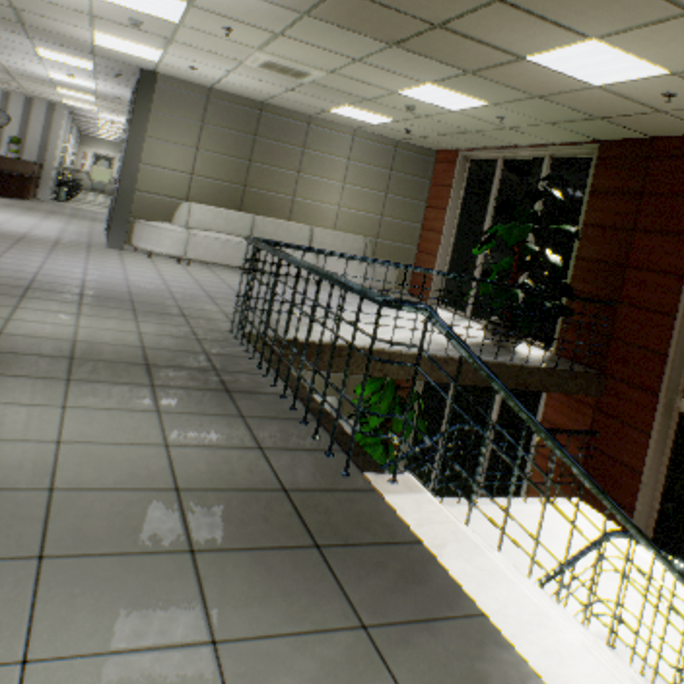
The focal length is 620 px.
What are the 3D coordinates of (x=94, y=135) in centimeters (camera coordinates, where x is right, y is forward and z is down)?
(-1402, 3525, -1196)

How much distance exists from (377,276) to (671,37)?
8365 millimetres

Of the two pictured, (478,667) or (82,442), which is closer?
(478,667)

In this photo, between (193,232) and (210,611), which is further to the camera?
(193,232)

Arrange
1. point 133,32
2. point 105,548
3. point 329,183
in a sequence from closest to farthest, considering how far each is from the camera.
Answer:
1. point 105,548
2. point 133,32
3. point 329,183

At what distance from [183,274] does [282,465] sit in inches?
277

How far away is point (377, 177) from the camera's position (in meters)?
12.9

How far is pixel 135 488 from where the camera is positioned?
292cm

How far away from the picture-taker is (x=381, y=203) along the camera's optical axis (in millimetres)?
13079

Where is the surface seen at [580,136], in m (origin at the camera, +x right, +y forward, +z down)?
(3.58, 8.72, -3.09)

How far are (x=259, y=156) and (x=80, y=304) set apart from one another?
651 cm

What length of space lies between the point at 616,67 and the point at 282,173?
782 cm

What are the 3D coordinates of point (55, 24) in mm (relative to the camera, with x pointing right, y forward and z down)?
(-4164, 8817, -4660)

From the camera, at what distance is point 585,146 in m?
8.92

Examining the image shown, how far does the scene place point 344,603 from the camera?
238 cm

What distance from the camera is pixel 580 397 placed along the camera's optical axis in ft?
28.8

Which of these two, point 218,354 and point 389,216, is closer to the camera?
point 218,354

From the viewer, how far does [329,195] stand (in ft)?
41.4

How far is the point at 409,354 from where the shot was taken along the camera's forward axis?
717cm

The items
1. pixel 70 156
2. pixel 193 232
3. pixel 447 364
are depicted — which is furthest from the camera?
pixel 70 156

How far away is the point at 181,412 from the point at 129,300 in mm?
3531

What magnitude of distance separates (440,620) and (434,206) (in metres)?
11.6

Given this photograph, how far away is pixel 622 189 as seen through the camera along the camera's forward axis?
8.24 metres
